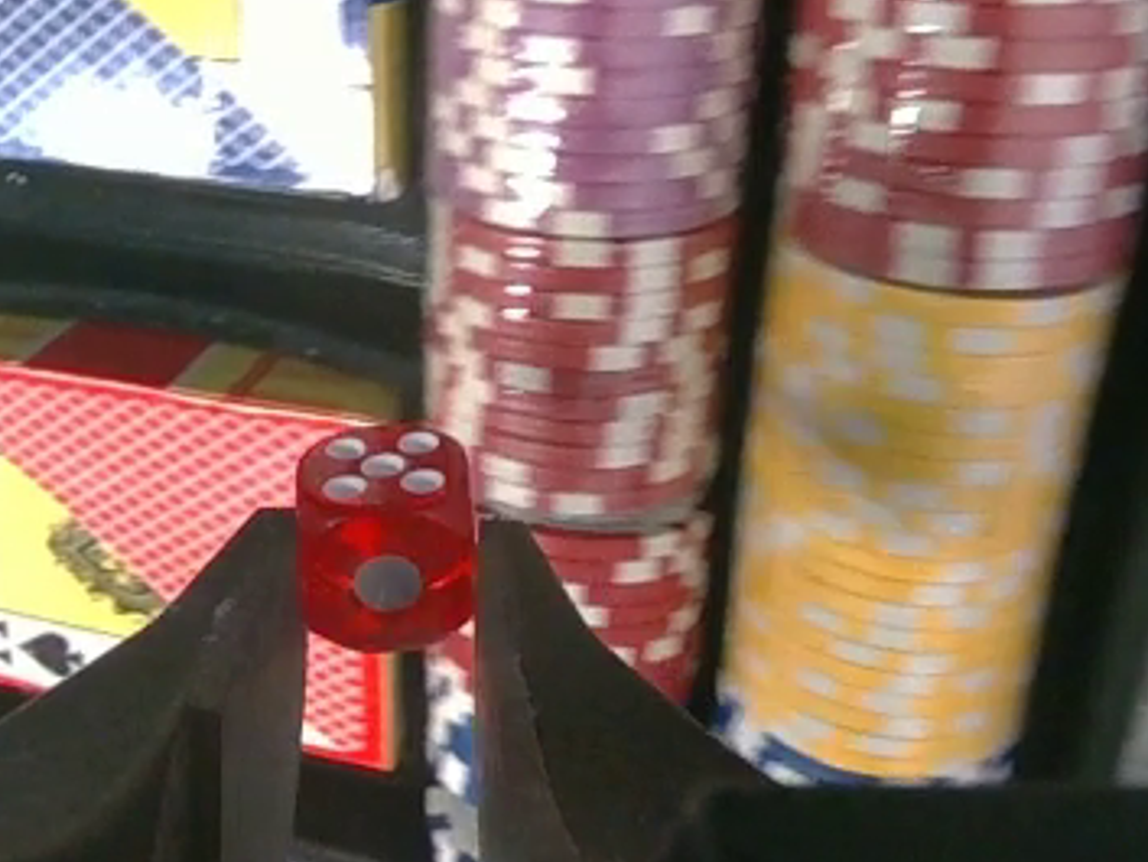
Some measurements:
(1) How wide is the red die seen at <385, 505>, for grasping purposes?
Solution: 1.7 cm
